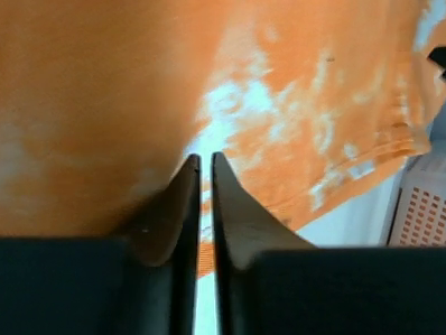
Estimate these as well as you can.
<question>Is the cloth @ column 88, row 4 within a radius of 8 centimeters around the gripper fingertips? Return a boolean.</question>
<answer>True</answer>
